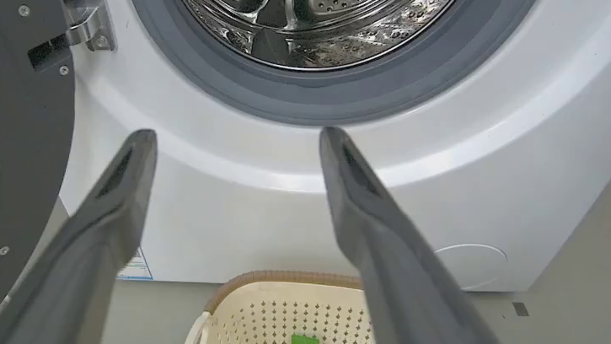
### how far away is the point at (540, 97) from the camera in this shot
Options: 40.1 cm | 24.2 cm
40.1 cm

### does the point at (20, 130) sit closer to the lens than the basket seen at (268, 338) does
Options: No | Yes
Yes

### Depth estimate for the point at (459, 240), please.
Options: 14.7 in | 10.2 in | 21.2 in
21.2 in

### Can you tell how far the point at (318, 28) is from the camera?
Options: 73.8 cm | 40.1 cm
73.8 cm

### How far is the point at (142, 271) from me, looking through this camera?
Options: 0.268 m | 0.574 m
0.574 m

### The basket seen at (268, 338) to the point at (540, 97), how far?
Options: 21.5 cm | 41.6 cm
41.6 cm

